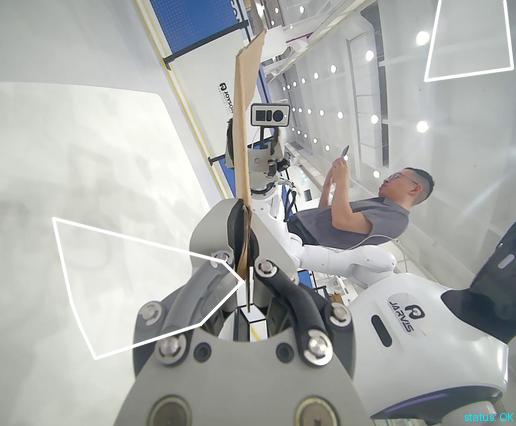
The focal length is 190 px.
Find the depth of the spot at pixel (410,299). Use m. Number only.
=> 0.402
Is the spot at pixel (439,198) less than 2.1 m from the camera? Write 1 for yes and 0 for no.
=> 0
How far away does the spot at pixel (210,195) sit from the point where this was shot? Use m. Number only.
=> 2.862
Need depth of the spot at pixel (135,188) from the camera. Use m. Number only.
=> 0.371
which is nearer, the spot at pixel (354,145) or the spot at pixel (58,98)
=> spot at pixel (58,98)
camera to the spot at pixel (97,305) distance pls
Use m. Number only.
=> 0.235
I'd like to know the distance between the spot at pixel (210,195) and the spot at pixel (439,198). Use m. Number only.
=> 4.132
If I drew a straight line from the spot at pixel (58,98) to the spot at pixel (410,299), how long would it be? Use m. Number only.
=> 0.734
